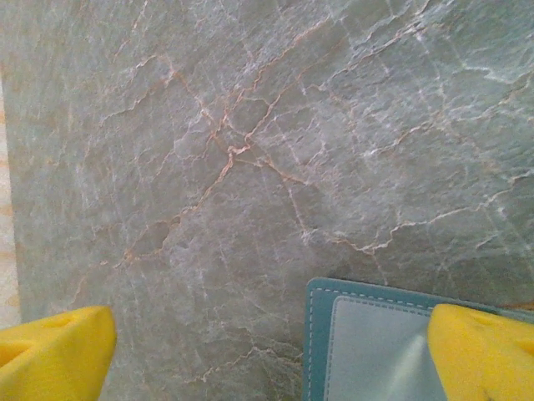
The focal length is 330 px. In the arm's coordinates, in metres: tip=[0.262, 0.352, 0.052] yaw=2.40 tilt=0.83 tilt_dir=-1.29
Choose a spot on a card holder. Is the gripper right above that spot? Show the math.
Card holder: pixel (367, 342)
Spot straight below the gripper: (330, 292)
Error right in the image ~ 0.014 m
Error up in the image ~ -0.015 m
Image right, in the arm's axes = (cos(yaw), sin(yaw)) = (cos(2.40), sin(2.40)) = (-0.737, 0.675)
Image up, in the arm's axes = (-sin(yaw), cos(yaw)) = (-0.675, -0.737)
Move = error right * image right + error up * image up = 0.014 * (-0.737, 0.675) + (-0.015) * (-0.675, -0.737) = (0.000, 0.021) m
Target = tip + move = (0.262, 0.352) + (0.000, 0.021) = (0.262, 0.373) m
Length of the move = sqrt(0.000**2 + 0.021**2) = 0.021 m
Lined up (within 0.02 m)? 0.021 >= 0.02, so no
